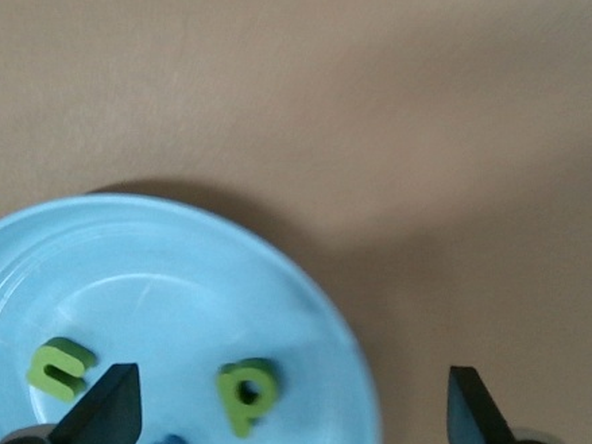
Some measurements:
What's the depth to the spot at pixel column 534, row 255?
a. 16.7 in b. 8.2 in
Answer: b
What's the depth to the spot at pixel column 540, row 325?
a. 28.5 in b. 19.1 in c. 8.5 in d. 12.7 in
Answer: c
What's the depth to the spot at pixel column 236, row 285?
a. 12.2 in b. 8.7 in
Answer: b
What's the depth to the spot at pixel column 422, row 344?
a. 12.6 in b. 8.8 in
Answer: b
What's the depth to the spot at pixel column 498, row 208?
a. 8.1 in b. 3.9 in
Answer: a
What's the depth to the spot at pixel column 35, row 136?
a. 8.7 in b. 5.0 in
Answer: a
